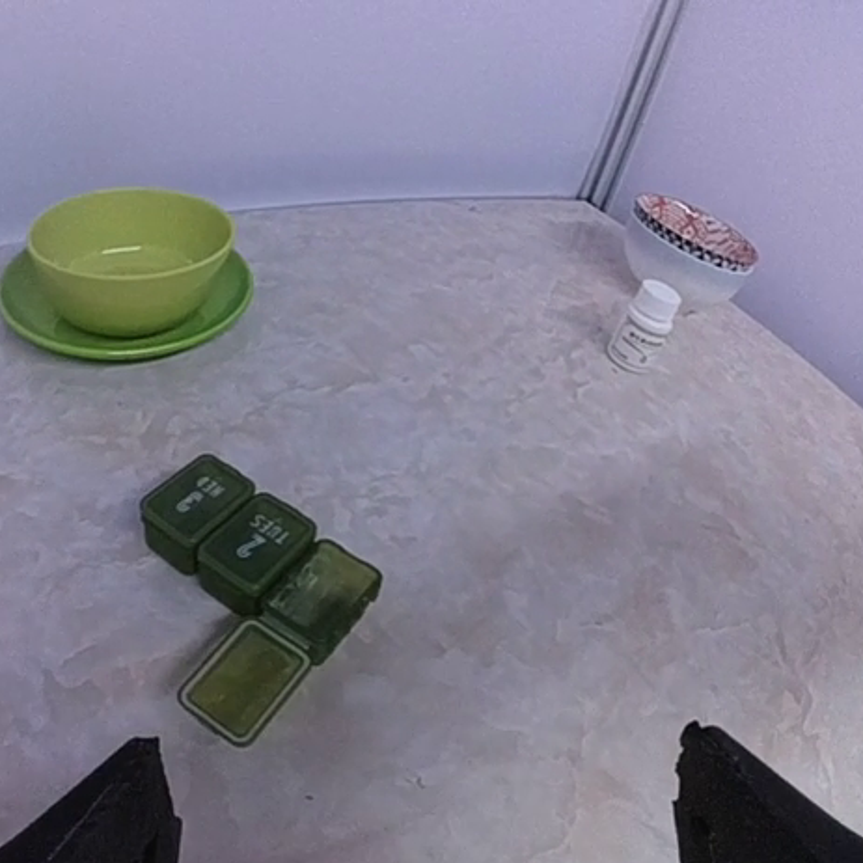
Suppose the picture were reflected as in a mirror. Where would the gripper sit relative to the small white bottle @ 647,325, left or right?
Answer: right
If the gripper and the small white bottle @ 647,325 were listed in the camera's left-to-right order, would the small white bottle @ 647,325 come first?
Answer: no
